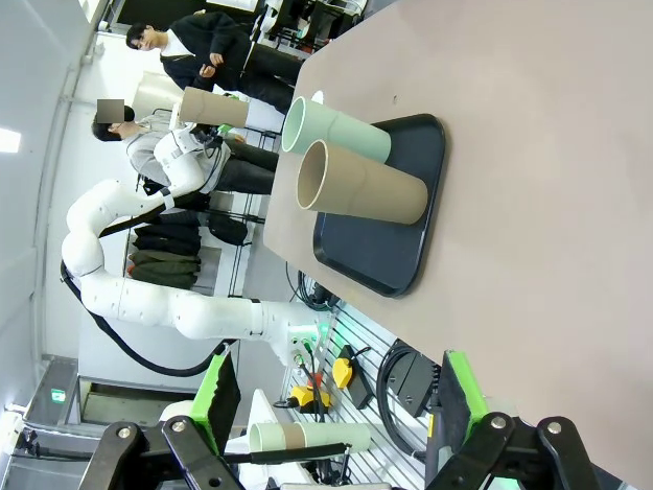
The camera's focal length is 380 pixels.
Guess how far the surface at (379, 40) is from the lens. Use m. Just the number.
Answer: 0.682
Which is closer to where the photo was taken from, the surface at (452, 52) or the surface at (601, 270)?
Answer: surface at (601, 270)
Does the surface at (518, 469) sit beyond the 0.2 m mark from the camera? Reply YES or NO.
Answer: NO.
I want to know how far the surface at (175, 254) is from the camera. Use m. Just the number.
Answer: 3.926
distance from camera to the surface at (372, 405) in m? Just the number.
Answer: 0.763
what is distance of the surface at (502, 346) to the camera
Use m. Just the number.
Answer: 0.350
How much is the distance from the surface at (379, 40) to the surface at (372, 405) in m? Just the number.
Answer: 0.762
Give an estimate of the distance between the surface at (518, 469) and the surface at (601, 270). Use m. Just the number.
Answer: 0.261
